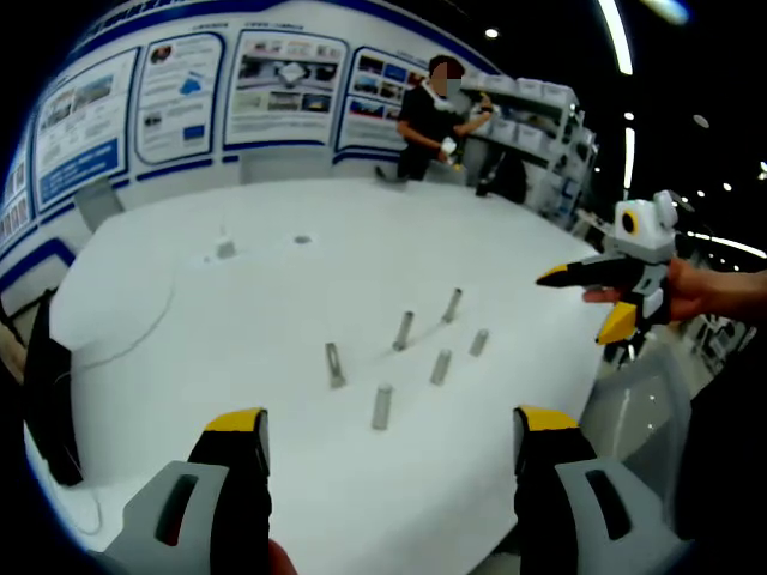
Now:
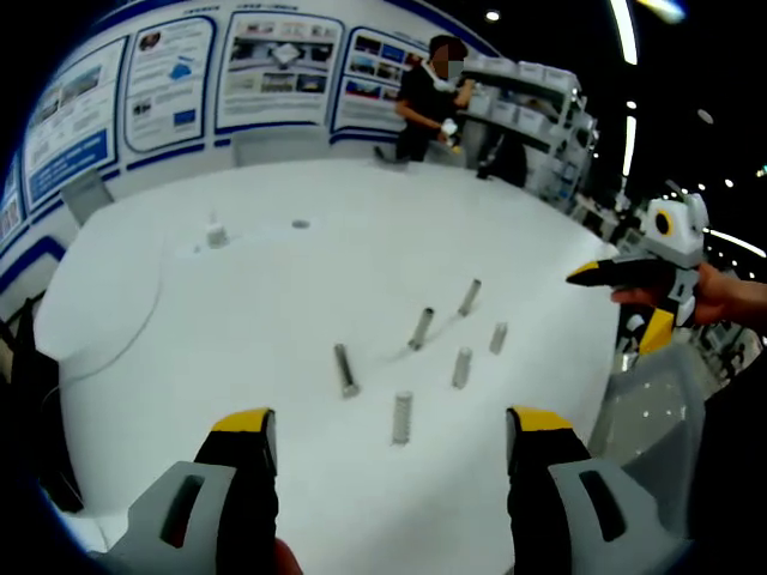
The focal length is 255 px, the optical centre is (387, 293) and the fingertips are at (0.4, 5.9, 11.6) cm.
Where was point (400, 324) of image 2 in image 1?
[387, 326]
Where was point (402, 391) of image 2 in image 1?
[383, 384]
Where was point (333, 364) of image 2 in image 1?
[324, 359]
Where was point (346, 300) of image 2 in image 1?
[339, 306]
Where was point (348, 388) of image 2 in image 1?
[335, 380]
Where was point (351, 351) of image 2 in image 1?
[341, 349]
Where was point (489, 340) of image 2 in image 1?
[470, 344]
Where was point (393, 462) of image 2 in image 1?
[373, 446]
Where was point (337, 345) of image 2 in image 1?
[328, 344]
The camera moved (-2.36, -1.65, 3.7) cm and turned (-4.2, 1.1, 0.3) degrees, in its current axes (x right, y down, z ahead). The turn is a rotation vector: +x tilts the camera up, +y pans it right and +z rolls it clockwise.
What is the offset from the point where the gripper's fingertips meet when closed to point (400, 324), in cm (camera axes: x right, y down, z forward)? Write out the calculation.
Match in image 1: (387, 326)
Lens distortion: small
Without the rotation = (387, 326) rotated by (4.2, -1.1, -0.3) degrees = (382, 307)
Parallax in x = 382 − 400 = -18 px
Pixels from centre = 382 − 387 = -5 px
Depth = (focal length × move right − pixels from centre × move ahead) / parallax = (255 × (-2.36) − (-5) × 3.7) / (-18) = (-601.8 − (-18.5)) / (-18) = -583.3 / (-18) = 32.4 cm
Right of the camera = (x − centre x) × depth / focal length = (400 − 387) × 32.4 / 255 = 1.7 cm
Down from the camera = (y − centre y) × depth / focal length = (324 − 293) × 32.4 / 255 = 3.9 cm
From the fingertips = (right, down, depth) − fingertips = (1.7, 3.9, 32.4) − (0.4, 5.9, 11.6) = (1.3, -2.0, 20.8) cm
If I closed now, would that point be between the fingertips? no
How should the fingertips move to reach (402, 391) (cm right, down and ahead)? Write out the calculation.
Match in image 1: (383, 384)
Lens distortion: small
Without the rotation = (383, 384) rotated by (4.2, -1.1, -0.3) degrees = (379, 363)
Parallax in y = 363 − 391 = -28 px
Pixels from centre = 363 − 293 = 70 px
Depth = (focal length × move down − pixels from centre × move ahead) / parallax = (255 × (-1.65) − 70 × 3.7) / (-28) = (-420.75 − 259) / (-28) = -679.75 / (-28) = 24.3 cm
Right of the camera ≈ 1.5 cm
Down from the camera ≈ 9.9 cm
From the fingertips = (right, down, depth) − fingertips = (1.5, 9.9, 24.3) − (0.4, 5.9, 11.6) = (1.1, 4.0, 12.7) cm
If I closed now, would that point be between the fingertips? no
